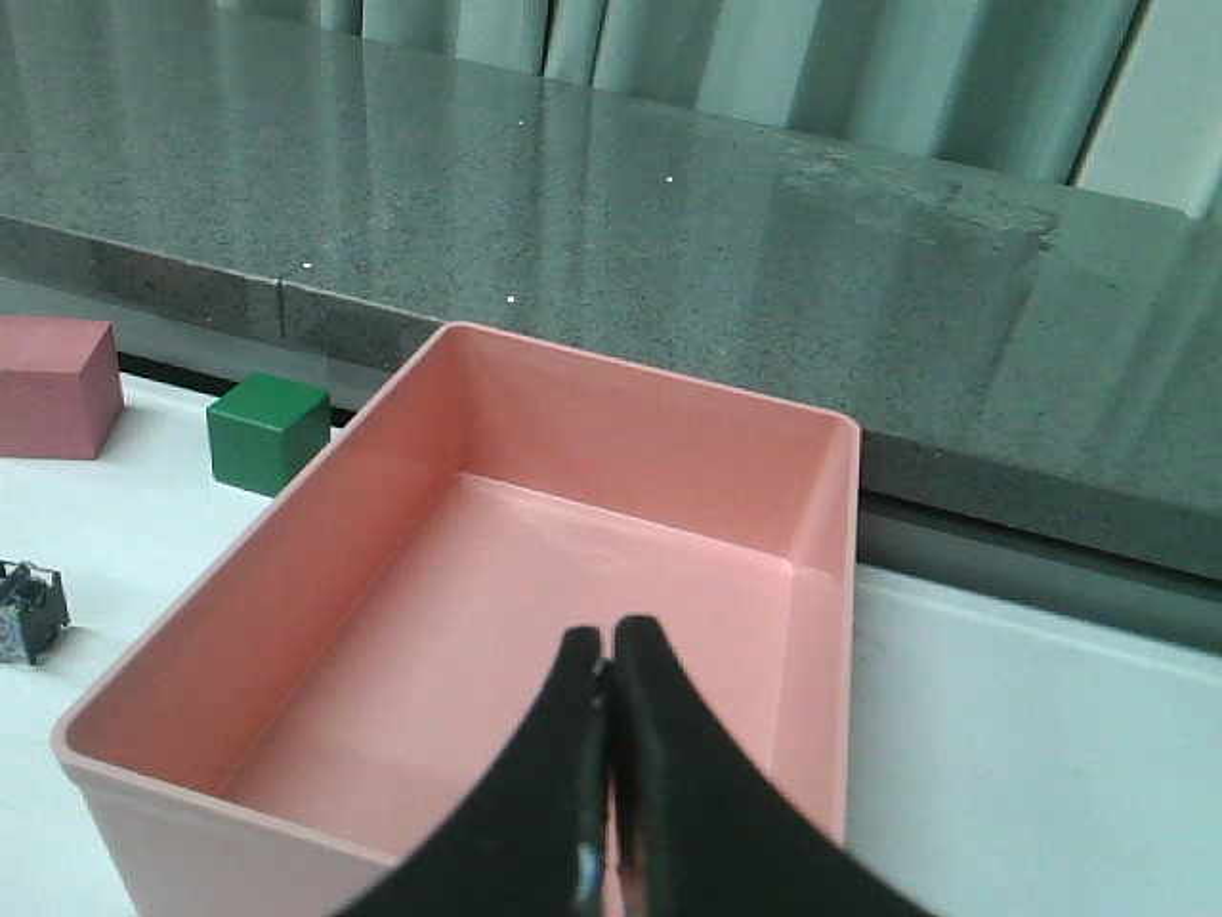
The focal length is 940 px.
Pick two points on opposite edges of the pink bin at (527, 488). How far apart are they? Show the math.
Physical size: about 29.2 cm
Edges: (123, 658), (852, 551)
Size in pixels = sqrt((852 - 123)^2 + (658 - 551)^2) = 737 px
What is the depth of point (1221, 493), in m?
0.516
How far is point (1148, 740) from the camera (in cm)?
48.5
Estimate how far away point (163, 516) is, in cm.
52.2
